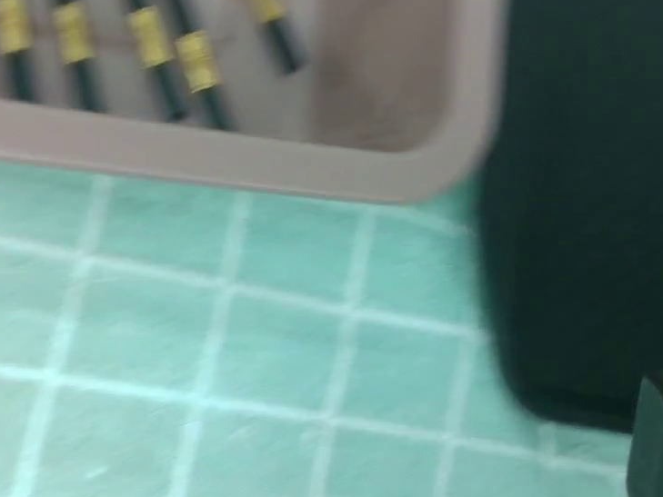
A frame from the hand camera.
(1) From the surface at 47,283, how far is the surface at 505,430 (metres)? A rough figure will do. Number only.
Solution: 0.18
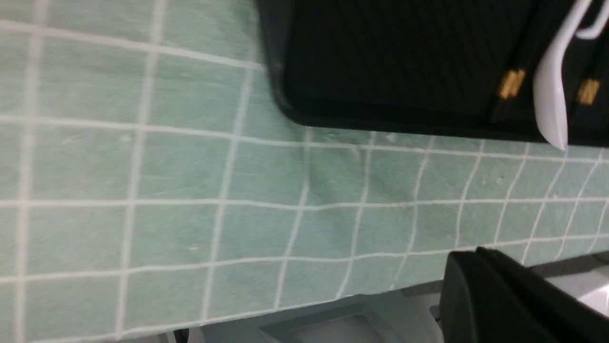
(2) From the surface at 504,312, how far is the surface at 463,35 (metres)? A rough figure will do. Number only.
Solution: 0.24
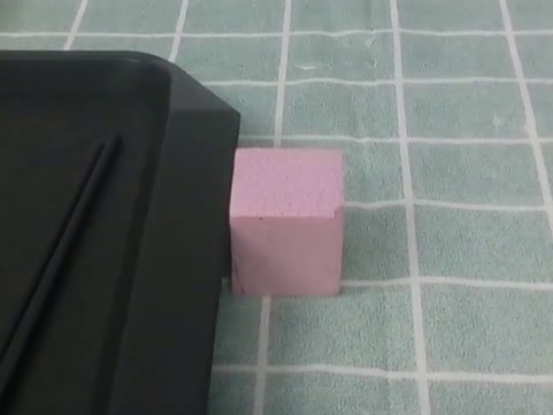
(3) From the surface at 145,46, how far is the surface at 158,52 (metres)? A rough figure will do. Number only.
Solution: 0.01
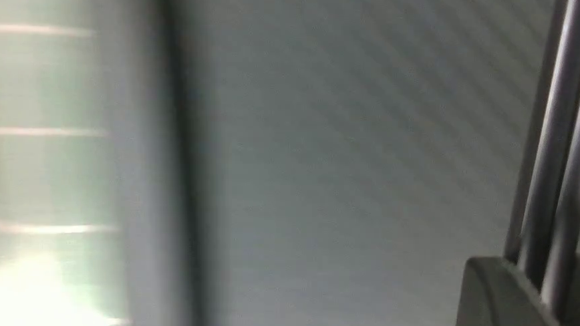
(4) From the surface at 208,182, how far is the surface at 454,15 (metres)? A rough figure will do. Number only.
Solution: 0.12
